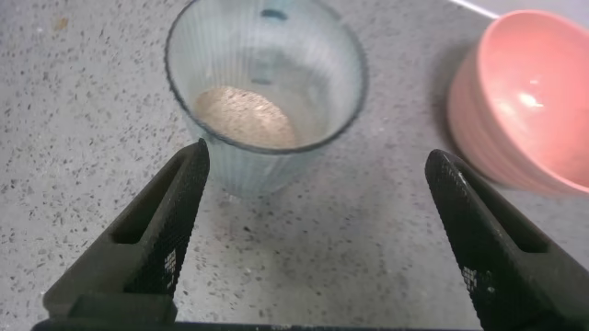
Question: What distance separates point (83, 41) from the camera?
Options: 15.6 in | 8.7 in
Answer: 8.7 in

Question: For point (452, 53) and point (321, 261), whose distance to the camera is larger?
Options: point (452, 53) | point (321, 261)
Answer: point (452, 53)

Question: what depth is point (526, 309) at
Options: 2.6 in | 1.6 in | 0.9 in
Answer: 2.6 in

